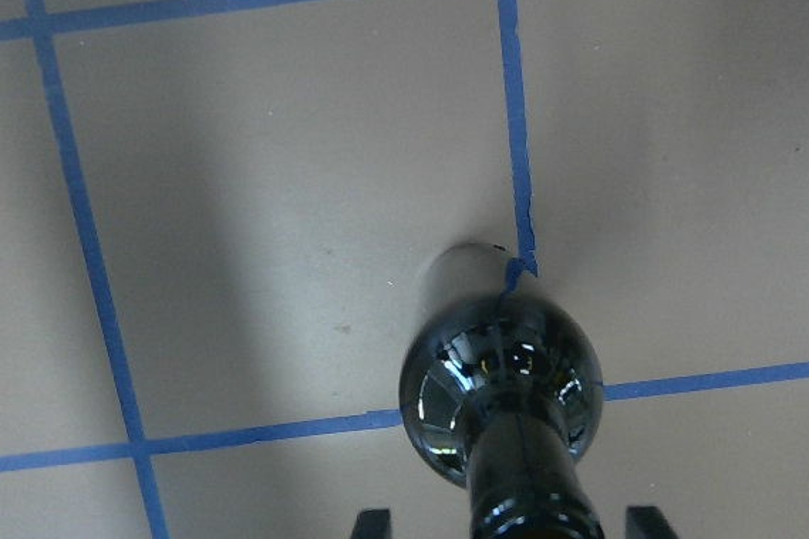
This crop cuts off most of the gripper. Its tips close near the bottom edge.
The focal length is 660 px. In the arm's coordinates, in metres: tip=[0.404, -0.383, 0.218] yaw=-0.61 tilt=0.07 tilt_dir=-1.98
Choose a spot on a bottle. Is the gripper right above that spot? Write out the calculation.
Bottle: at (501, 393)
Going straight down, the gripper lands at: (506, 538)
Gap right in the picture ≈ 0.002 m
Gap up in the picture ≈ 0.021 m
Picture right, in the arm's axes = (cos(yaw), sin(yaw)) = (cos(-0.61), sin(-0.61)) = (0.820, -0.573)
Picture up, in the arm's axes = (-sin(yaw), cos(yaw)) = (0.573, 0.820)
Move = gap right · picture right + gap up · picture up = 0.002 · (0.820, -0.573) + 0.021 · (0.573, 0.820) = (0.014, 0.016) m
Goal = tip + move = (0.404, -0.383) + (0.014, 0.016) = (0.418, -0.367) m
Length of the move = √(0.014² + 0.016²) = 0.021 m
Lined up (within 0.02 m)? 0.021 ≥ 0.02, so no
